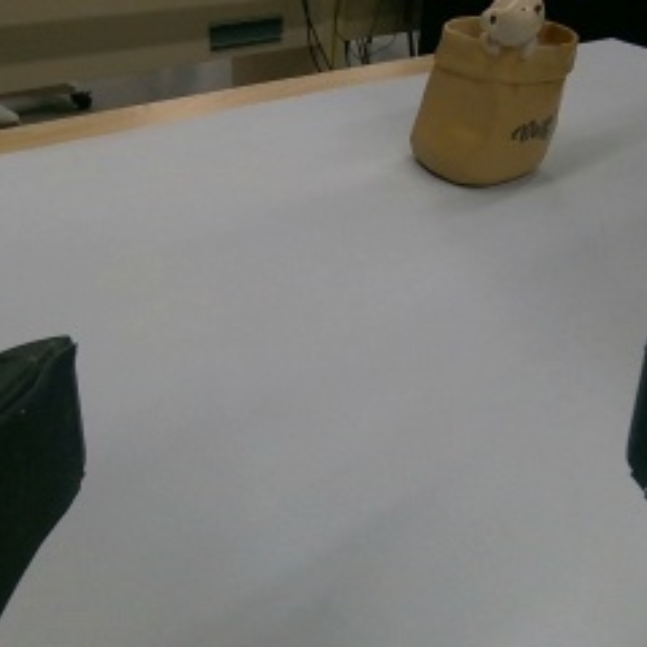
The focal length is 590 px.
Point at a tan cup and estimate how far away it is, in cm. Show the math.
Pixel: (491, 101)
Edges: (467, 185), (507, 48)
Apparent size = √((507 - 467)² + (185 - 48)²) = 143 px
Actual size ≈ 7.4 cm
Depth = focal length · actual size / apparent size = 590 · 7.4 / 143 = 30.5 cm
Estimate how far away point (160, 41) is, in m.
1.414
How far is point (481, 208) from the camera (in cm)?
32.5
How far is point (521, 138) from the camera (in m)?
0.326
